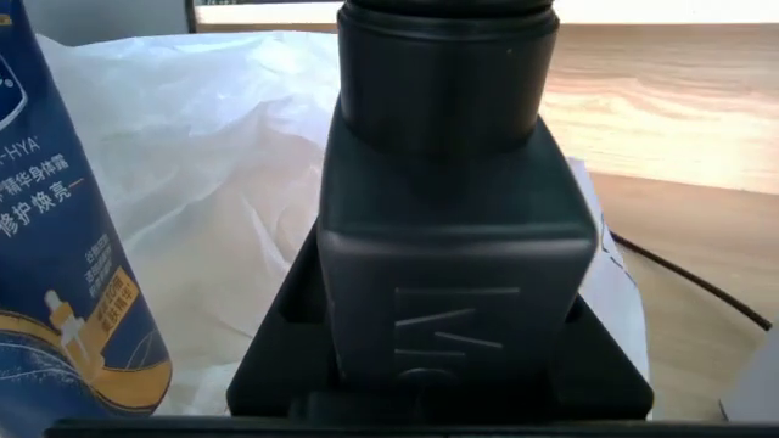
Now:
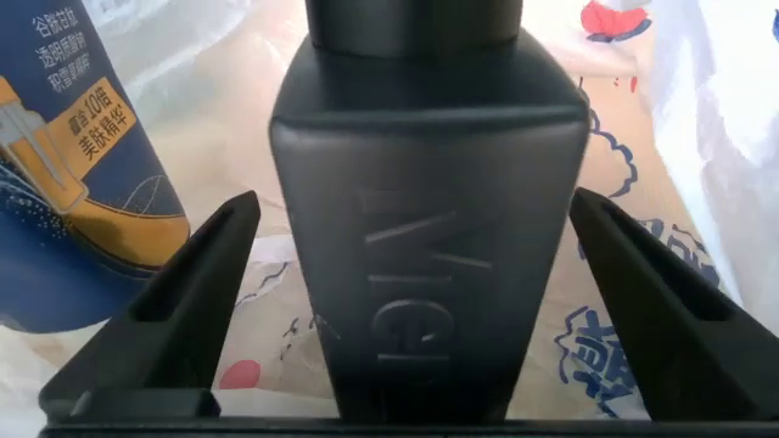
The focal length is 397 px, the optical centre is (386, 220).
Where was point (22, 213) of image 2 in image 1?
[67, 388]
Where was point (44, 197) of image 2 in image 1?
[80, 374]
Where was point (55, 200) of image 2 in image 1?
[85, 374]
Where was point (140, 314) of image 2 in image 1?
on the gripper
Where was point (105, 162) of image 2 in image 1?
[116, 333]
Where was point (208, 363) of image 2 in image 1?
on the gripper
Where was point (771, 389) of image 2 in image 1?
on the gripper
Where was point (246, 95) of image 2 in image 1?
[219, 242]
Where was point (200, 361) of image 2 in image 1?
on the gripper
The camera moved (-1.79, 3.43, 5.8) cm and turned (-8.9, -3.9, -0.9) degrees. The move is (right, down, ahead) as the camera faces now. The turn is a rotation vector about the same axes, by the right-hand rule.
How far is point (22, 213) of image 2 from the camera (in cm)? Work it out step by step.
Match in image 1: (67, 388)
Lens distortion: small
Without the rotation = (67, 388) rotated by (8.9, 3.9, 0.9) degrees = (121, 309)
Disparity in x = 121 - 22 = 99 px
Pixels from centre = 121 - 386 = -265 px
Depth = (focal length * move right - pixels from centre * move ahead) / disparity = (397 * (-1.79) - (-265) * 5.8) / 99 = (-710.63 - (-1537)) / 99 = 826.37 / 99 = 8.3 cm
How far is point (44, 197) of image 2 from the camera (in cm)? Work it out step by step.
Match in image 1: (80, 374)
Lens distortion: small
Without the rotation = (80, 374) rotated by (8.9, 3.9, 0.9) degrees = (131, 297)
Disparity in y = 297 - 197 = 100 px
Pixels from centre = 297 - 220 = 77 px
Depth = (focal length * move down - pixels from centre * move ahead) / disparity = (397 * 3.43 - 77 * 5.8) / 100 = (1361.71 - 446.6) / 100 = 915.11 / 100 = 9.2 cm
